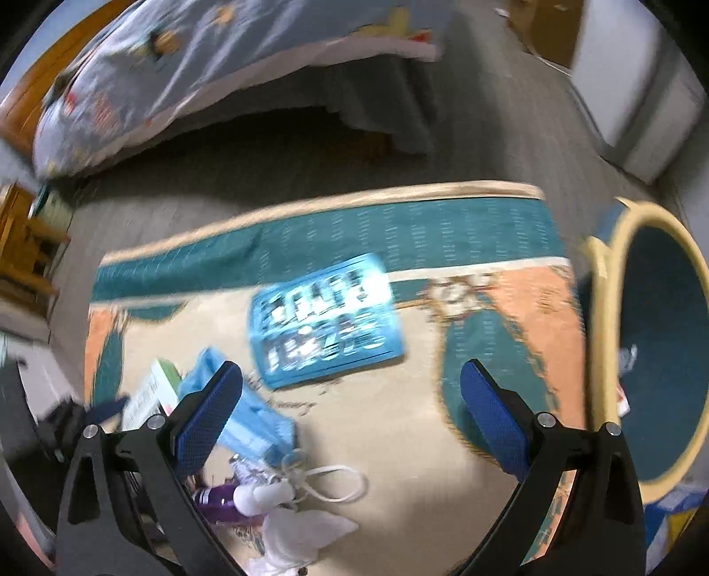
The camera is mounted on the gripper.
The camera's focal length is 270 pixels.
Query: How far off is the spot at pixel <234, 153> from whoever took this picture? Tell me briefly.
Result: About 59.1 cm from the camera.
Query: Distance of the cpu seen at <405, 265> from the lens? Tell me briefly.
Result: The camera can't see the cpu from here.
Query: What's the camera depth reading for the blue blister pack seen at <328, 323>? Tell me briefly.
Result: Close to 16.5 cm.
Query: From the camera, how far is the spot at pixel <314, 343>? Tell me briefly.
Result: Looks like 16.3 cm.
